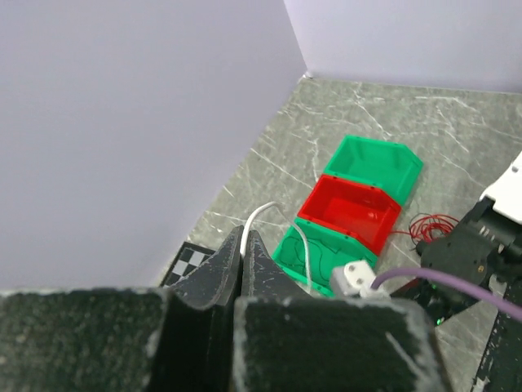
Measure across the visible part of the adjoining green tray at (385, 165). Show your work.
Real size ≈ 18.3 cm
Opposite edges: (338, 148), (415, 180)
Size in the image = √((415 - 338)² + (180 - 148)²) = 83 px
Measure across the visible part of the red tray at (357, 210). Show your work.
Real size ≈ 18.2 cm
Opposite edges: (313, 190), (392, 228)
Size in the image = √((392 - 313)² + (228 - 190)²) = 88 px
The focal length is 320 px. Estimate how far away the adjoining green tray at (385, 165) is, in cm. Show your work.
Depth = focal length × real size / size in the image = 320 × 18.3 / 83 = 70.6 cm
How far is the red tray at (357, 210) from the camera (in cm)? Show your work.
Depth = focal length × real size / size in the image = 320 × 18.2 / 88 = 66.2 cm
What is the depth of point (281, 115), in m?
1.028
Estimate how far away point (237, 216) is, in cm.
86.9
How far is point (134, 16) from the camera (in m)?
0.638
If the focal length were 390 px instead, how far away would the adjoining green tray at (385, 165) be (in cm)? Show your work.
Depth = focal length × real size / size in the image = 390 × 18.3 / 83 = 86.0 cm
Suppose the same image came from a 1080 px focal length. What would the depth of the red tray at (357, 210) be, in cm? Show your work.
Depth = focal length × real size / size in the image = 1080 × 18.2 / 88 = 223.4 cm
